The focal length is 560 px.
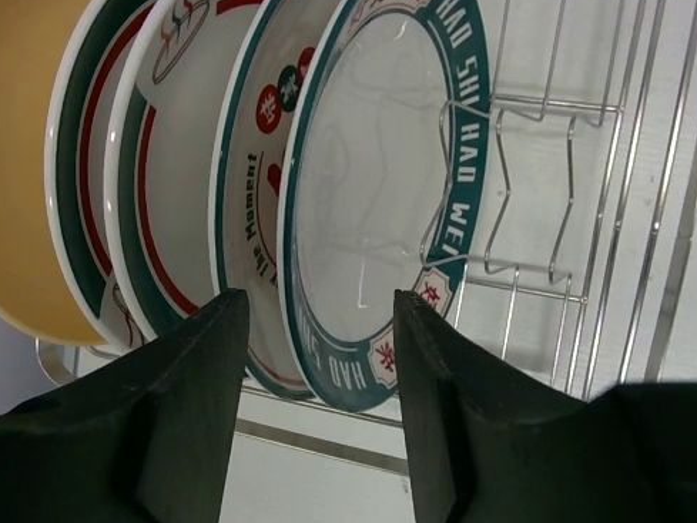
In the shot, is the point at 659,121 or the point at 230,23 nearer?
the point at 230,23

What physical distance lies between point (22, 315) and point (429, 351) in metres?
0.192

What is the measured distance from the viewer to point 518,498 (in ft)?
0.184

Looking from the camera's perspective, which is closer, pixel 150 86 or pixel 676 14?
pixel 150 86

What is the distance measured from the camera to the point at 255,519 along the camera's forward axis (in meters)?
0.410

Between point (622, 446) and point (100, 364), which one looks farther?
point (100, 364)

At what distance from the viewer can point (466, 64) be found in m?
0.283

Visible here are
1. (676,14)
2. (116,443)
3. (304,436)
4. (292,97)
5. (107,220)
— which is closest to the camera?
(116,443)

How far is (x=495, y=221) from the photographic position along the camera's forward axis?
0.343 meters

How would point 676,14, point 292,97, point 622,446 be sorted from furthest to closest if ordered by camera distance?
point 676,14 > point 292,97 > point 622,446

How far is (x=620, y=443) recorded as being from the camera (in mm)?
38

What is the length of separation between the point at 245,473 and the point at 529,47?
1.126 ft

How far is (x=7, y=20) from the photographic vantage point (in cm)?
20.1

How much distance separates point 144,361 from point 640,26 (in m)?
0.332

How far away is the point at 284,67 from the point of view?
20.5 cm

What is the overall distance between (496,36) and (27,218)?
0.887 ft

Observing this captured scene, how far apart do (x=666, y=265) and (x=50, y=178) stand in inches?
12.61

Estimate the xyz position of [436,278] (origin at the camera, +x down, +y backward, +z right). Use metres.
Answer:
(0.009, -0.315, 0.050)

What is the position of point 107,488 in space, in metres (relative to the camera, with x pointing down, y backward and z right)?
(0.025, -0.060, -0.026)

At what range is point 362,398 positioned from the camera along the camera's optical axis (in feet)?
0.786

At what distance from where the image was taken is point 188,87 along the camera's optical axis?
208mm

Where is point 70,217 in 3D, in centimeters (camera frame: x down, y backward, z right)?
(-1.5, -18.4, -9.3)
